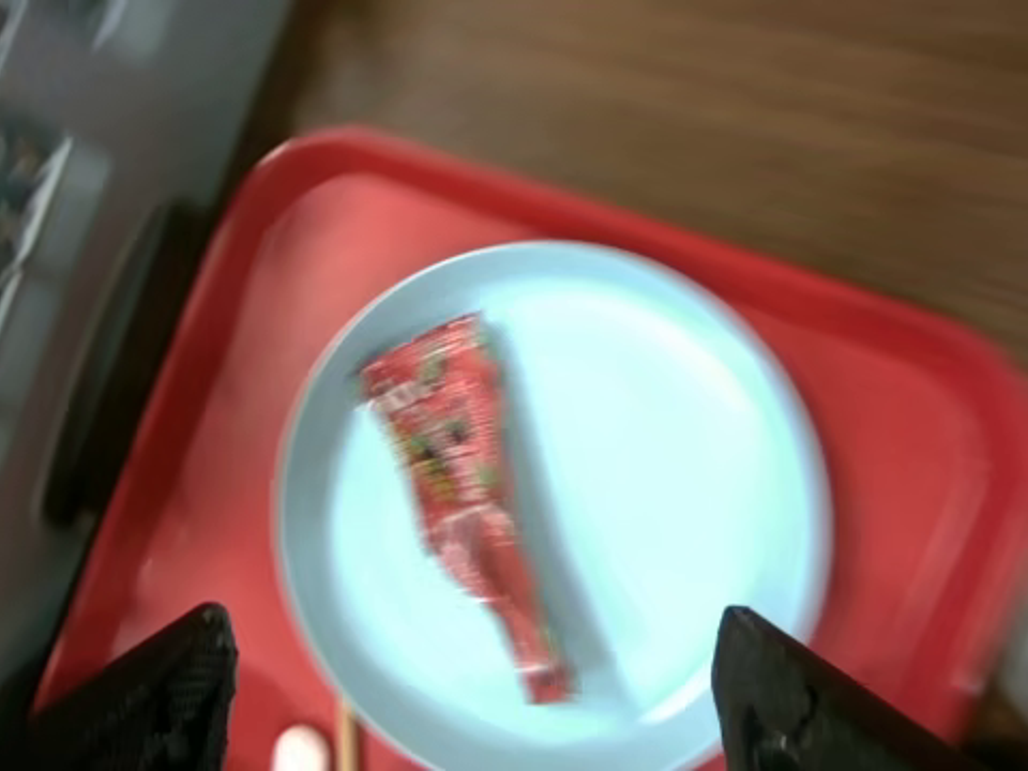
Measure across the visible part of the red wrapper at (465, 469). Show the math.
Actual size ≈ 13.5 cm
Opposite edges: (415, 340), (556, 701)
Apparent size = √((556 − 415)² + (701 − 340)²) = 388 px
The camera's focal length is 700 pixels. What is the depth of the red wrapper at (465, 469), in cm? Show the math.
Depth = focal length × actual size / apparent size = 700 × 13.5 / 388 = 24.4 cm
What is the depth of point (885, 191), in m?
0.23
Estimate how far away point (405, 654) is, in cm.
25.5
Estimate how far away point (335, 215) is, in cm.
28.4
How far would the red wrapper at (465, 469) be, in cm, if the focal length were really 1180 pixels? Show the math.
Depth = focal length × actual size / apparent size = 1180 × 13.5 / 388 = 41.1 cm
